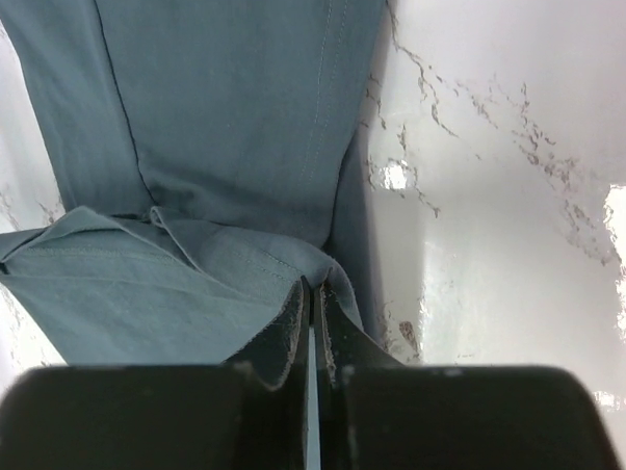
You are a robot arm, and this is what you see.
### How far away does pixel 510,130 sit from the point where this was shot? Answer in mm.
147 mm.

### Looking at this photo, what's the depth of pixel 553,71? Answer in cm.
13.4 cm.

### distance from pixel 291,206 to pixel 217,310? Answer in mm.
71 mm.

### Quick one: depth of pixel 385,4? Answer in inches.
6.0 in.

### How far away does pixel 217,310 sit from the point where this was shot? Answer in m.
0.217 m.

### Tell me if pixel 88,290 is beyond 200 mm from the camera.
Yes.

